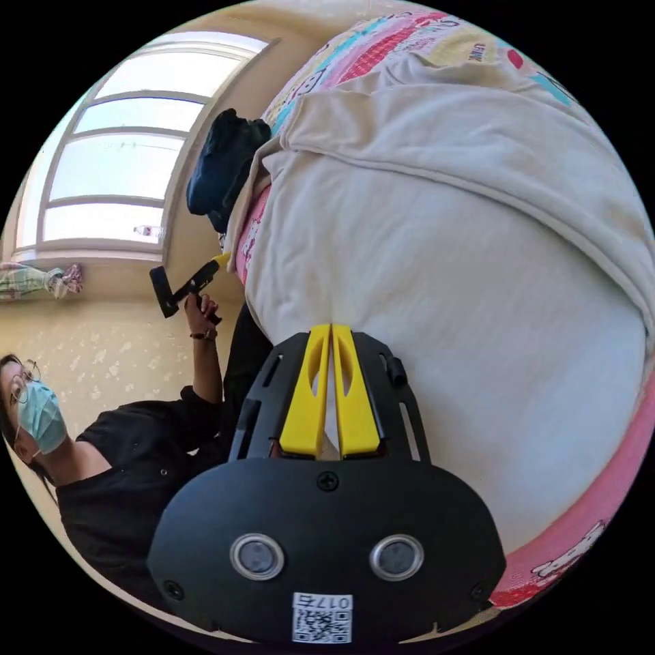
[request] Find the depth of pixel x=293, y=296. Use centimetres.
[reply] approx. 19.5 centimetres
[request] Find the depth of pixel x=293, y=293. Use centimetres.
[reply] approx. 19.5 centimetres
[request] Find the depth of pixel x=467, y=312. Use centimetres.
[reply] approx. 8.2 centimetres
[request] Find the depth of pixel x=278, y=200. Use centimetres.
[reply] approx. 20.7 centimetres
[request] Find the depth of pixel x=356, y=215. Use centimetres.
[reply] approx. 13.1 centimetres
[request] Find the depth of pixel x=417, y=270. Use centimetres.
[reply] approx. 10.0 centimetres
